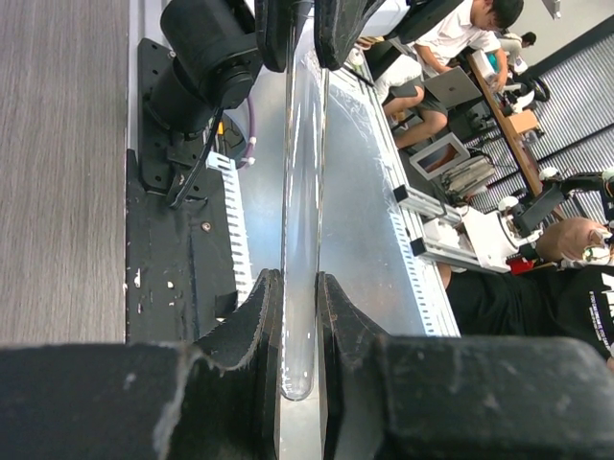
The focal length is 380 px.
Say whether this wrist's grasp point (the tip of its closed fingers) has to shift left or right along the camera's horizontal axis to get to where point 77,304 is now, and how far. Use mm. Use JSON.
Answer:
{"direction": "left", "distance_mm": 166}

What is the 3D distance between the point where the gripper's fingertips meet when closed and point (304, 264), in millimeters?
7

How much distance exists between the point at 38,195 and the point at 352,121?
0.599m

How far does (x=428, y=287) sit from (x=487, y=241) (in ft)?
0.949

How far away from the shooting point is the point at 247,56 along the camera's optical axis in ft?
1.029

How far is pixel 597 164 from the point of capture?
311.9 centimetres

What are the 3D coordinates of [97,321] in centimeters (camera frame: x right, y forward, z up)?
(-15.7, 27.8, -6.7)

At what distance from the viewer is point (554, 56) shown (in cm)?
336.1

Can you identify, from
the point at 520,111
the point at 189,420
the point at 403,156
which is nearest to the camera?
the point at 189,420

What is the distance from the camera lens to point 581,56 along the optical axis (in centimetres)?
322.9

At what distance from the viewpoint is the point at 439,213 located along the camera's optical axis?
2.733 feet

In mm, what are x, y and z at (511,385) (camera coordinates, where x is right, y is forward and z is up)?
(17, 32, -13)

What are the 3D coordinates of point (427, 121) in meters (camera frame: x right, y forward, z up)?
(0.871, 2.738, 0.810)

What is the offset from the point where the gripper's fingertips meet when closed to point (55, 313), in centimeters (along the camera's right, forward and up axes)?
(-17.4, 11.1, -3.9)

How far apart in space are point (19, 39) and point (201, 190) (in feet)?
0.660

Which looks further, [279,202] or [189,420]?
[279,202]

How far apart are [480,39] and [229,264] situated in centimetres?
339.5

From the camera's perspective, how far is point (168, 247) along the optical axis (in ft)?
1.135

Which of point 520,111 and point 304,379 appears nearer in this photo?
point 304,379

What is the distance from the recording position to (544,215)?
831 mm

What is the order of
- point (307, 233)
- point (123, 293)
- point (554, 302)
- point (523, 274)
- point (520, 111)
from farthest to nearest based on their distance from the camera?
1. point (520, 111)
2. point (523, 274)
3. point (554, 302)
4. point (123, 293)
5. point (307, 233)

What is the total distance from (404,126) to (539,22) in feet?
5.638

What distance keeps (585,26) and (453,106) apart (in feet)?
5.316

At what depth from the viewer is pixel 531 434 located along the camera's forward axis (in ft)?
0.096

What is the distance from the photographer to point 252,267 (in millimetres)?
408

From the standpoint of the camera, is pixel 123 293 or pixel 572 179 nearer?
pixel 123 293

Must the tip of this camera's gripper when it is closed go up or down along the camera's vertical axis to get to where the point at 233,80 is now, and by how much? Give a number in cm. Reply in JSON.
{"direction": "up", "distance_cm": 14.7}
